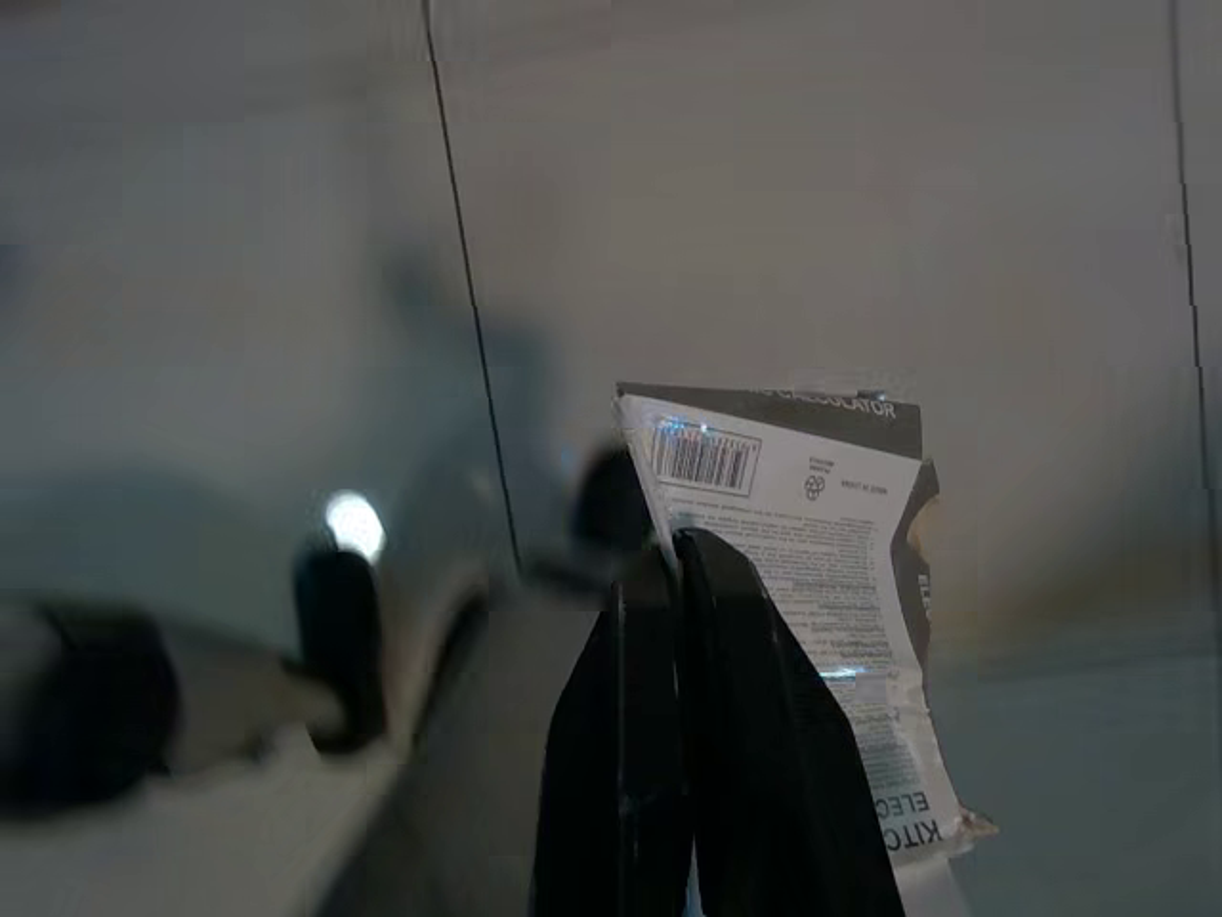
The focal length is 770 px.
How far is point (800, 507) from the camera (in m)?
0.14
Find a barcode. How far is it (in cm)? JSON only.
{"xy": [701, 457], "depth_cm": 13.4}
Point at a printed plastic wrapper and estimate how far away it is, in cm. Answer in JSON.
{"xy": [816, 486], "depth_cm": 14.5}
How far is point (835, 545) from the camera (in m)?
0.14
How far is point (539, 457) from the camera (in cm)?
70.4
